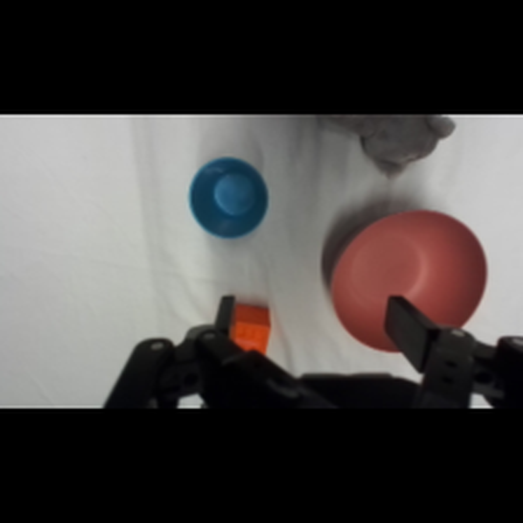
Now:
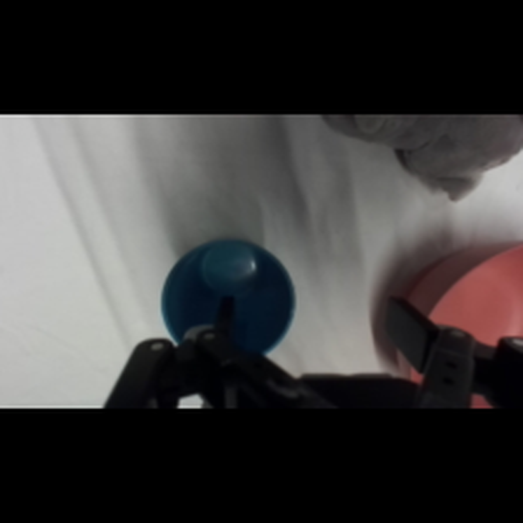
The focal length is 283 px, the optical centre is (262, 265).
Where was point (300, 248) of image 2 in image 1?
[284, 191]
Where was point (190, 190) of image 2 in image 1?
[219, 134]
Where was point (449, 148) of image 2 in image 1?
[385, 139]
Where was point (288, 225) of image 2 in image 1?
[279, 173]
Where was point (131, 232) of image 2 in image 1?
[175, 154]
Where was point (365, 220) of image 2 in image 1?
[331, 182]
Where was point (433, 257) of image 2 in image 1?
[373, 219]
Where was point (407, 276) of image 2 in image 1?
[353, 228]
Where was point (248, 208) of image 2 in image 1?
[255, 156]
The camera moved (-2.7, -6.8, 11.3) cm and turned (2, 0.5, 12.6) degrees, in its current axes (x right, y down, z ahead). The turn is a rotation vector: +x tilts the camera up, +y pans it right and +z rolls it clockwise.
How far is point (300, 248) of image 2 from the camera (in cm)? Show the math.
Same point in image 1: (284, 191)
Lens distortion: small
Without the rotation = (284, 191) rotated by (-2, -0.5, -12.6) degrees = (266, 199)
Shift in y = 199 - 248 = -49 px
Pixels from centre = 199 - 265 = -66 px
Depth = (focal length · move down - pixels from centre · move ahead) / shift = (283 · (-6.8) - (-66) · 11.3) / (-49) = (-1924.4 - (-745.8)) / (-49) = -1178.6 / (-49) = 24.1 cm
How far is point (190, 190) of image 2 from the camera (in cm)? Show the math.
Same point in image 1: (219, 134)
Lens distortion: small
Without the rotation = (219, 134) rotated by (-2, -0.5, -12.6) degrees = (191, 158)
Shift in y = 158 - 190 = -32 px
Pixels from centre = 158 - 265 = -107 px
Depth = (focal length · move down - pixels from centre · move ahead) / shift = (283 · (-6.8) - (-107) · 11.3) / (-32) = (-1924.4 - (-1209.1)) / (-32) = -715.3 / (-32) = 22.4 cm
